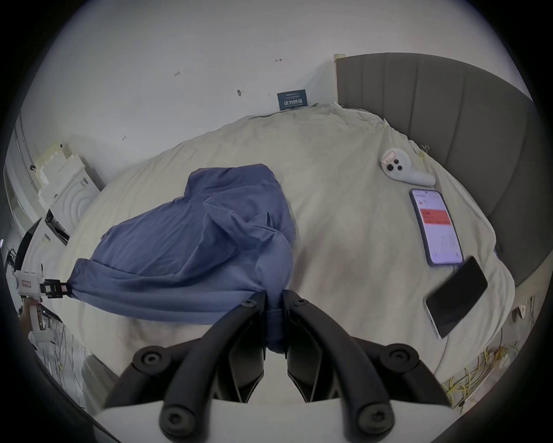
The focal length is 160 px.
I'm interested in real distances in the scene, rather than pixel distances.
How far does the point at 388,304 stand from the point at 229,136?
0.765m

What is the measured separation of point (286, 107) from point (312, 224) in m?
0.946

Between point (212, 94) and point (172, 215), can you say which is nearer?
point (172, 215)

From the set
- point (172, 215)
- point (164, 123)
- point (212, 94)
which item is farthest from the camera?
point (164, 123)

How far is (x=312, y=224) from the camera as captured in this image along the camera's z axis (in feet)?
0.848

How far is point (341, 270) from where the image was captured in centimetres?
20.4

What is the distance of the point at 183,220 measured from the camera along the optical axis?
306mm

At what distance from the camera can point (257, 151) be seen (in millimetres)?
454

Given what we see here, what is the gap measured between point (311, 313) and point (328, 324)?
0.012 metres

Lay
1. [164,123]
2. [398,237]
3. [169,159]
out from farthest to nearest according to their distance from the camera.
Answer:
[164,123]
[169,159]
[398,237]

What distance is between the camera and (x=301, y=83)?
756 mm

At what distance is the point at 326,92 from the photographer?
0.793 meters

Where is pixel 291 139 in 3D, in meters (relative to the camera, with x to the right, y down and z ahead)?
(0.045, -0.254, 0.464)

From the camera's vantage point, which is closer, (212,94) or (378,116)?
(378,116)

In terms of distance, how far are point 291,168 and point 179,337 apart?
1.274 ft

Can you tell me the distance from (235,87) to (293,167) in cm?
83.4

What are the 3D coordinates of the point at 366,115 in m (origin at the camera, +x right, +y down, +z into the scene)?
(0.339, -0.402, 0.476)

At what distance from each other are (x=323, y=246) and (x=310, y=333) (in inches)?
7.03

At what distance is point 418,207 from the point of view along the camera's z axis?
227mm

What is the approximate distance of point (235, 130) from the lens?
0.693 m

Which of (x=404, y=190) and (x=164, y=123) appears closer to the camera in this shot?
(x=404, y=190)

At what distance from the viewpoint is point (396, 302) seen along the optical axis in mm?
157

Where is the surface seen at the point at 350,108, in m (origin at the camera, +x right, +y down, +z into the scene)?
(0.359, -0.554, 0.622)
